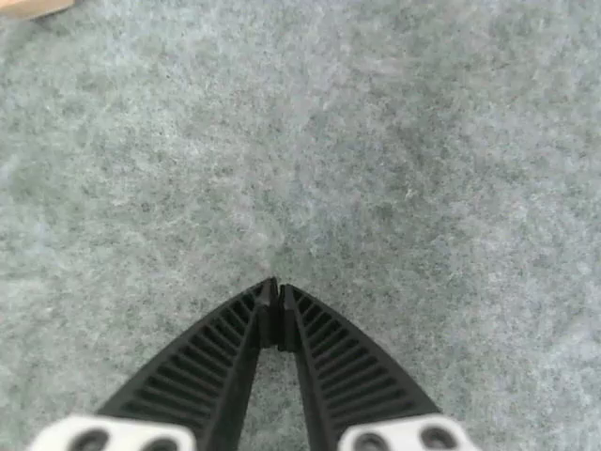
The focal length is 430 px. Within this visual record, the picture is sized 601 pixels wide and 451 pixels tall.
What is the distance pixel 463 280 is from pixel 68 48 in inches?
5.75

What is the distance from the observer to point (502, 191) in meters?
0.140

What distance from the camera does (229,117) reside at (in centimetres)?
13.7

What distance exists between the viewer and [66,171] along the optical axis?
13.2 cm

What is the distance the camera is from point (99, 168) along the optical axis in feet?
0.436

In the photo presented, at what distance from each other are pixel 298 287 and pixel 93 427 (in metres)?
0.072

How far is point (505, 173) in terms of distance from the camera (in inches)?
5.53

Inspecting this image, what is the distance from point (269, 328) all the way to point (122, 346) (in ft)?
0.155

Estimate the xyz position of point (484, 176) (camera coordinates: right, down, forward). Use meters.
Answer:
(0.062, -0.014, 0.140)

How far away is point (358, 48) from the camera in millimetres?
143

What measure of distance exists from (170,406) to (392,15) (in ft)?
0.441

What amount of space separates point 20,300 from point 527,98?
173 mm

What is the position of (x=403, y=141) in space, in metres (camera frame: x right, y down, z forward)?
(0.035, -0.026, 0.140)

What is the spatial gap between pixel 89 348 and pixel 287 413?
62mm

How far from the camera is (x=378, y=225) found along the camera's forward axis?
0.448 ft

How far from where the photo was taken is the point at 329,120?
13.9 centimetres

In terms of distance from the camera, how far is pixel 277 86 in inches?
5.49

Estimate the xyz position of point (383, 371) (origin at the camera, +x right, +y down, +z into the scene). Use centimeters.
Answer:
(1.8, 3.2, 9.0)
